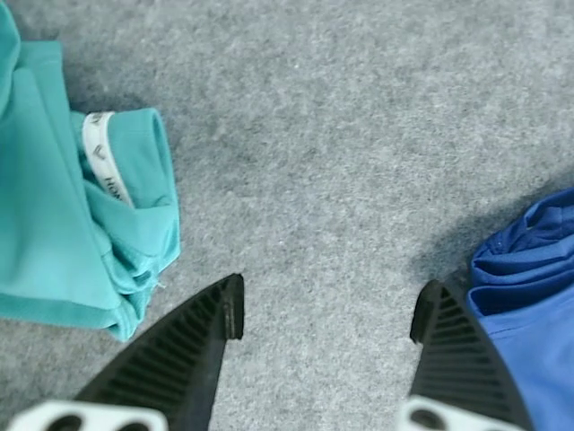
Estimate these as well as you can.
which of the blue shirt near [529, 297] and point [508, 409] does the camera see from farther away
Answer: blue shirt near [529, 297]
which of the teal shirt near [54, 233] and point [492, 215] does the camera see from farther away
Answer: point [492, 215]
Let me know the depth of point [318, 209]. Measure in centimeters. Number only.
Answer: 20.2
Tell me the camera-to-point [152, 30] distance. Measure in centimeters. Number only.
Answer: 18.3
